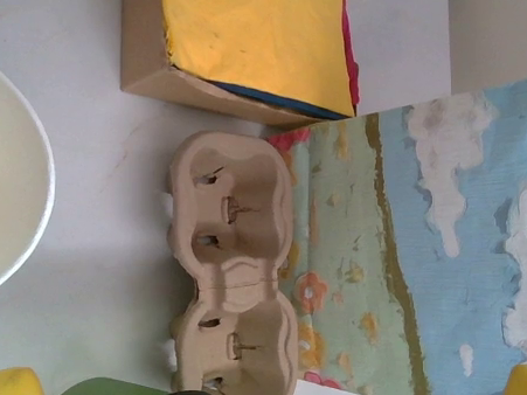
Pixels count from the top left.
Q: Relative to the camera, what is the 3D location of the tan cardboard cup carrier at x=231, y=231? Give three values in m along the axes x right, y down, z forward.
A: (-0.026, 0.010, 0.370)
